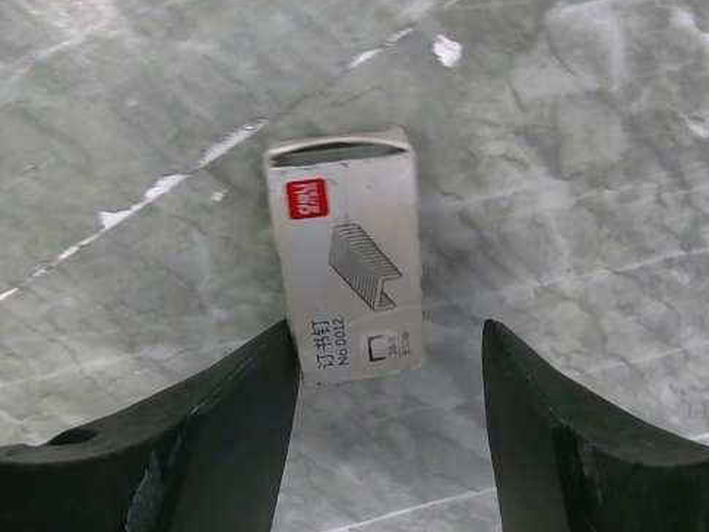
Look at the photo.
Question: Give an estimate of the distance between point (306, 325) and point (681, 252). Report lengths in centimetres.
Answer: It's about 10.7 cm.

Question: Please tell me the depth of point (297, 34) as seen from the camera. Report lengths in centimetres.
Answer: Approximately 12.2 cm.

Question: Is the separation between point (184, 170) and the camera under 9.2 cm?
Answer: nope

